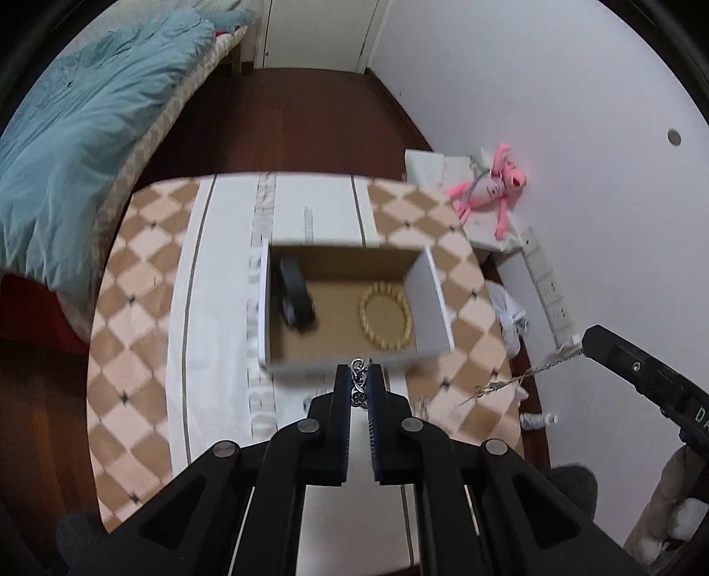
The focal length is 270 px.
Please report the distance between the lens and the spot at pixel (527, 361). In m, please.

Approx. 0.808 m.

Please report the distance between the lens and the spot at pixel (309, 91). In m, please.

Approx. 1.410 m.

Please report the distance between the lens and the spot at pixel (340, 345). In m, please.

Approx. 0.302 m.

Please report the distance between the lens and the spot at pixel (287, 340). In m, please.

Approx. 0.290 m.

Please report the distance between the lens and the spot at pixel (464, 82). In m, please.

Approx. 0.845 m.

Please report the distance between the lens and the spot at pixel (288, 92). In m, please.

Approx. 1.350 m.

